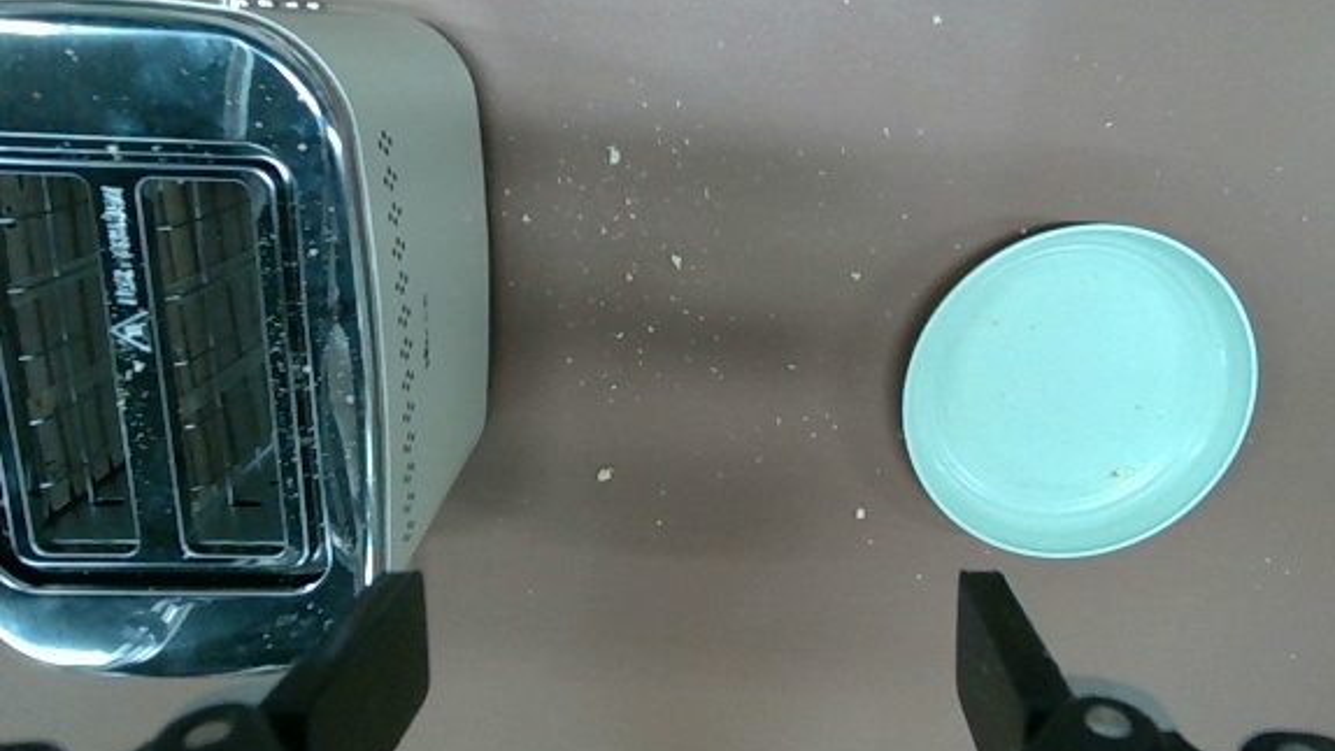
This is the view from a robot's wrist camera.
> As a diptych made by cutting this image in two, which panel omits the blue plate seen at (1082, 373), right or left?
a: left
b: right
a
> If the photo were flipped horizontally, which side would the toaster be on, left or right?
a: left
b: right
b
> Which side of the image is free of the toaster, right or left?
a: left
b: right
b
